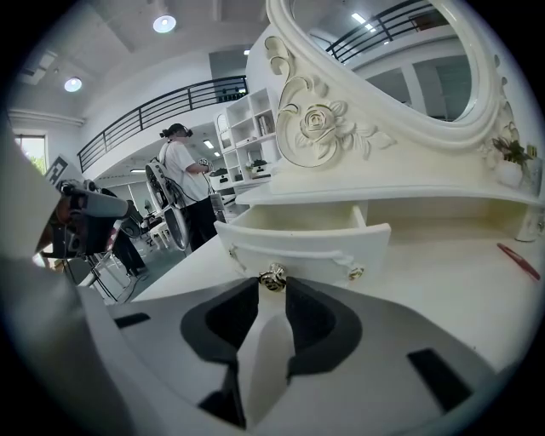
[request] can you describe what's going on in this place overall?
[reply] a gripper is reaching toward an ornate white dressing table with a mirror in a bright, high-ceilinged room. behind it, a person in a white top stands near some white shelves, with equipment off to the left and a railed upper level above.
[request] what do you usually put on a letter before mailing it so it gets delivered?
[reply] a postage stamp and an address
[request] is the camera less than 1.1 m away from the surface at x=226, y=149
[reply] No.
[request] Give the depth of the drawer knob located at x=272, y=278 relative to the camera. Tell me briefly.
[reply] The drawer knob located at x=272, y=278 is at a depth of 0.108 m.
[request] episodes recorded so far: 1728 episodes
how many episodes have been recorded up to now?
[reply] 1728 episodes
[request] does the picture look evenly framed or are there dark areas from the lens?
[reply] the wide fisheye lens leaves the corners black and bends the straight lines.
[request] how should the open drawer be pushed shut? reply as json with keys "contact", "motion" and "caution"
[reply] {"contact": "the middle of the drawer front or its knob", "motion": "push slowly and straight in", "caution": "keep it level so it doesn't jam, and stop if it meets resistance"}
